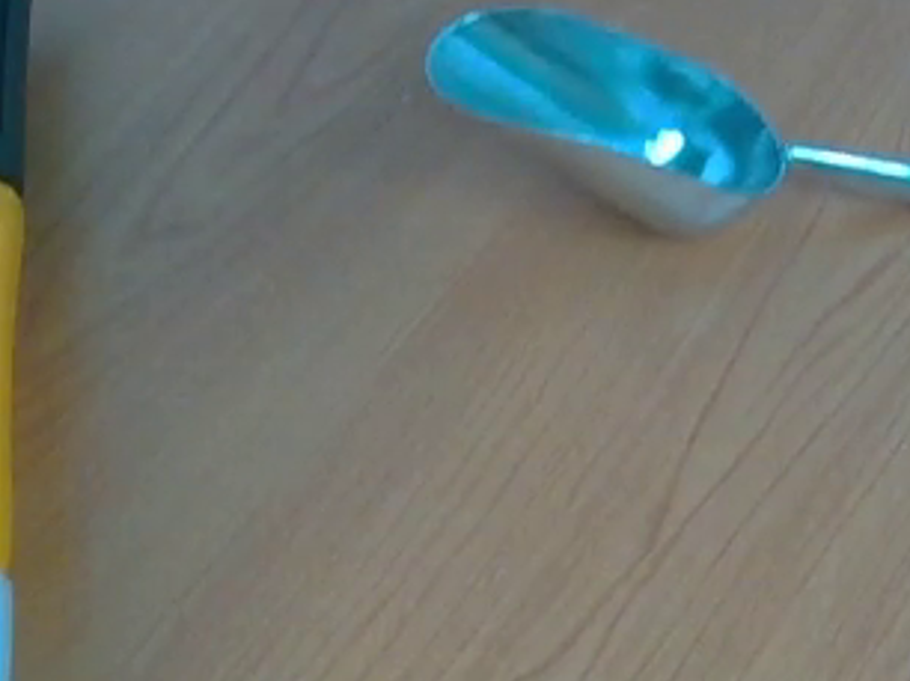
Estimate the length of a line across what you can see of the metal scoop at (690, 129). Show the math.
Physical size ≈ 5.4 cm
Edges: (650, 223), (715, 73)
Apparent size = √((715 − 650)² + (223 − 73)²) = 163 px
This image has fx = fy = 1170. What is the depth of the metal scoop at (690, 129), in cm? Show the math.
Distance from the camera = focal length × physical size ÷ apparent size = 1170 × 5.4 ÷ 163 = 38.8 cm
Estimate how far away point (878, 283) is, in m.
0.38
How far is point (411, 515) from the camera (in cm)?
33.3
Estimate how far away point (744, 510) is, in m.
0.34
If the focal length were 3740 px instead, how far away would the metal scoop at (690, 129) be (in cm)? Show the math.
Distance from the camera = focal length × physical size ÷ apparent size = 3740 × 5.4 ÷ 163 = 123.9 cm
